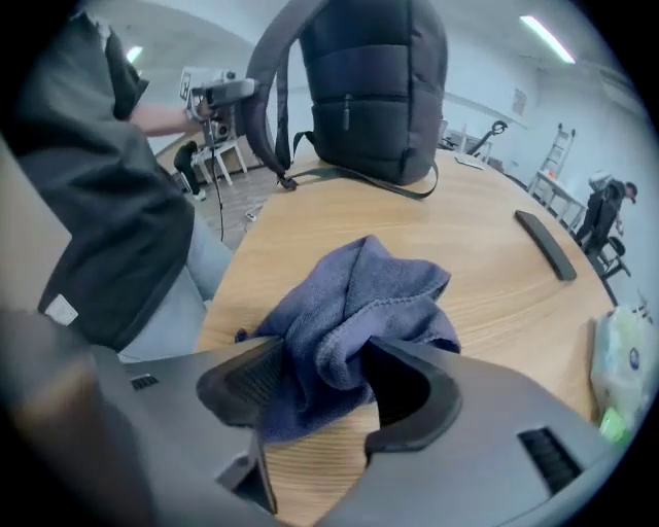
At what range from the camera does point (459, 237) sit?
0.171m

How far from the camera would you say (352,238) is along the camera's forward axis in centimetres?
19.0

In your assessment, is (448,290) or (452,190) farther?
(452,190)

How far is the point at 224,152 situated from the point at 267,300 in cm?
420.6

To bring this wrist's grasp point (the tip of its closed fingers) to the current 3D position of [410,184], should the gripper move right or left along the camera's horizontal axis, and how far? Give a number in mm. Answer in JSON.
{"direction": "right", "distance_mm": 179}

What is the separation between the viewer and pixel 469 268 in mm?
140

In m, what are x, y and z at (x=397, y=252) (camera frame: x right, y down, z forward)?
(0.082, -0.010, 0.169)

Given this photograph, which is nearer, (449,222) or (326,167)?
(449,222)

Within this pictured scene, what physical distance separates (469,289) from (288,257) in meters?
0.199

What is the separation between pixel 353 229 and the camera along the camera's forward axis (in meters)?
0.200

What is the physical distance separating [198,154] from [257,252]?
393.1 cm

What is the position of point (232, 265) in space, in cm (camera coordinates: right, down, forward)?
(-12.3, 0.5, 18.5)

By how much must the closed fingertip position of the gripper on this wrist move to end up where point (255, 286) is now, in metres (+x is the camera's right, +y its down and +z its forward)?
(-0.070, -0.026, 0.053)

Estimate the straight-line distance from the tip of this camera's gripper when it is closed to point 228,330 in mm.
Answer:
94

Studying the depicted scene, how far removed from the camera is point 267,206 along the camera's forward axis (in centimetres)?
26.3

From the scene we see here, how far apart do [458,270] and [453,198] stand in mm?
184

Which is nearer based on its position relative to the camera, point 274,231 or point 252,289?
point 252,289

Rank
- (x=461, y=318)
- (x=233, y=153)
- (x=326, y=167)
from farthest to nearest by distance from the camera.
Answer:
1. (x=233, y=153)
2. (x=326, y=167)
3. (x=461, y=318)

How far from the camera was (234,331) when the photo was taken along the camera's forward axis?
5.12 inches

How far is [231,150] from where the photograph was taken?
8.894ft

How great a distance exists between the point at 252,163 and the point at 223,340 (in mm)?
4079

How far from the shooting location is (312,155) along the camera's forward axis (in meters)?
0.461

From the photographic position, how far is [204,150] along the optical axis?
2.318m

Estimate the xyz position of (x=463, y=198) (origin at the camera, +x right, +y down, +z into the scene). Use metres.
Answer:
(0.267, -0.123, 0.232)

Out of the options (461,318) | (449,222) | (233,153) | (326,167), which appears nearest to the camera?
(461,318)

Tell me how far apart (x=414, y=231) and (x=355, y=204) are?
100mm
